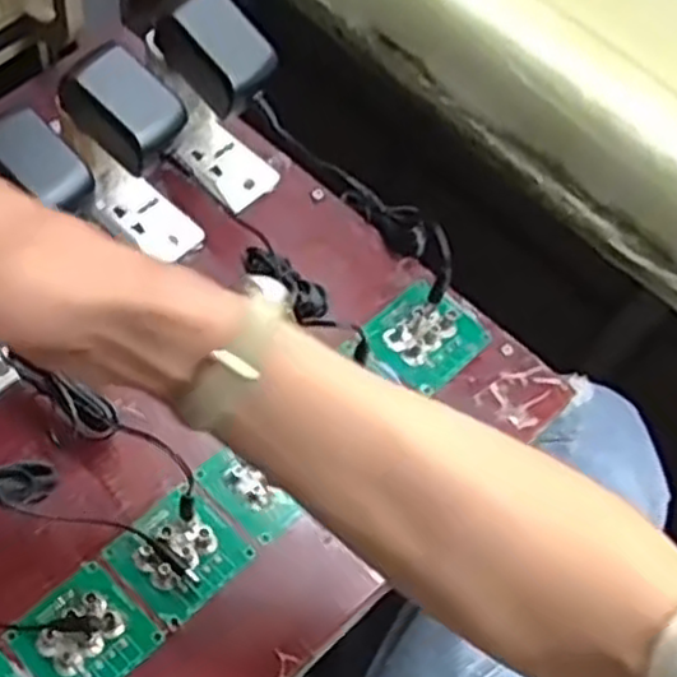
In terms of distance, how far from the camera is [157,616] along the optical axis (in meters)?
0.449

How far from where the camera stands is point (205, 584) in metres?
0.462

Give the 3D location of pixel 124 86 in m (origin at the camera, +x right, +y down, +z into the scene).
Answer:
(-0.123, -0.141, 0.513)

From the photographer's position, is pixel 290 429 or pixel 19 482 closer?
pixel 290 429

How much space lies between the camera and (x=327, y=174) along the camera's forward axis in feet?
2.046

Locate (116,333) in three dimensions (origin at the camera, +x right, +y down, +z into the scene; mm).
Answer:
(-80, -2, 310)

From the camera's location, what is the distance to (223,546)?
478mm

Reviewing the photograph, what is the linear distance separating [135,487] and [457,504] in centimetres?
22.0

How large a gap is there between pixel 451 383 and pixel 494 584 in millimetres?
233

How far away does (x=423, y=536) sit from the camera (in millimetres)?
338

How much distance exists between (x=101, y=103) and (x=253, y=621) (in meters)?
0.312

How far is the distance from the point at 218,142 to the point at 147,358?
1.134ft

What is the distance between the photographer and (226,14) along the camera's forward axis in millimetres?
557

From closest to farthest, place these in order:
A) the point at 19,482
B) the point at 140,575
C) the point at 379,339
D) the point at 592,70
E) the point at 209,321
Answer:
the point at 209,321 → the point at 19,482 → the point at 140,575 → the point at 379,339 → the point at 592,70

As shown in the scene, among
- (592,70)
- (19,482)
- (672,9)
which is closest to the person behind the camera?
(19,482)

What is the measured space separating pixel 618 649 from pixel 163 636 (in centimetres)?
22.9

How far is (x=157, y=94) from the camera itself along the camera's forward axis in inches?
20.45

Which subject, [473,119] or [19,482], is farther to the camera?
[473,119]

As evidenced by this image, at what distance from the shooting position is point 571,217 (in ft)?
2.123

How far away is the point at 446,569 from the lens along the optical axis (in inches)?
13.42

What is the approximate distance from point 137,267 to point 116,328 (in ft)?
0.074

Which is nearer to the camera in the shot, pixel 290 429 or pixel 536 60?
pixel 290 429

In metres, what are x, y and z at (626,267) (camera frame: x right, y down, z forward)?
(0.184, -0.041, 0.632)
